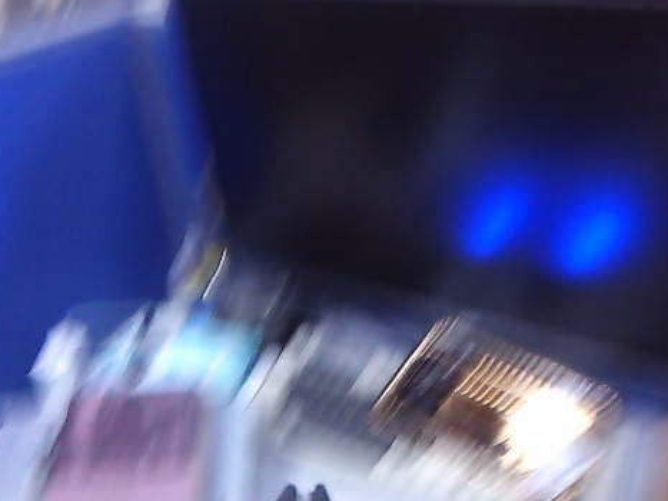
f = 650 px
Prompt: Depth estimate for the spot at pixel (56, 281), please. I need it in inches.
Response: 32.7 in.

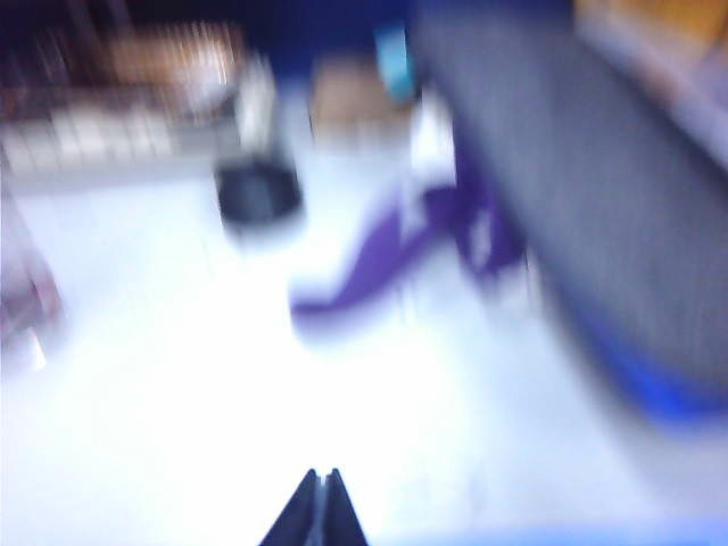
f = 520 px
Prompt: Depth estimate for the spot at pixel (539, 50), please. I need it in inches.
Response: 16.2 in.

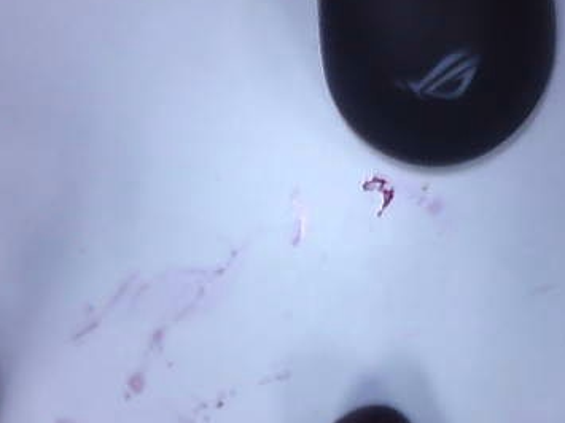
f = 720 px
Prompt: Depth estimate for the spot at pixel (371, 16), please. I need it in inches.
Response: 7.5 in.

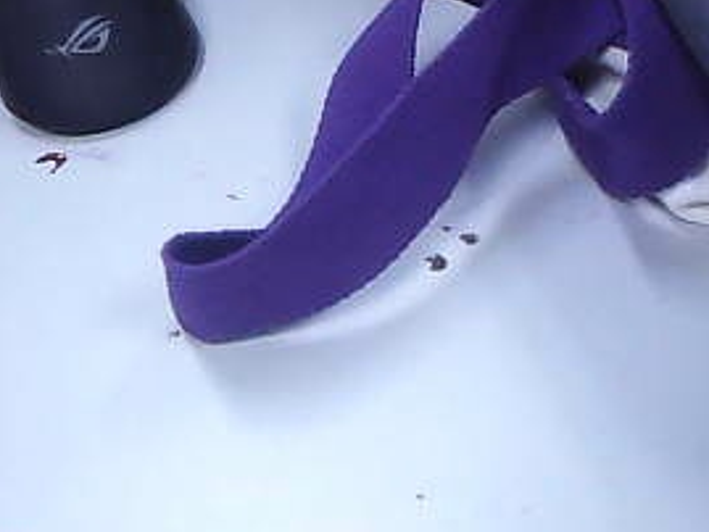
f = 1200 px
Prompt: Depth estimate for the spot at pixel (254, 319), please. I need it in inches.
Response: 11.4 in.

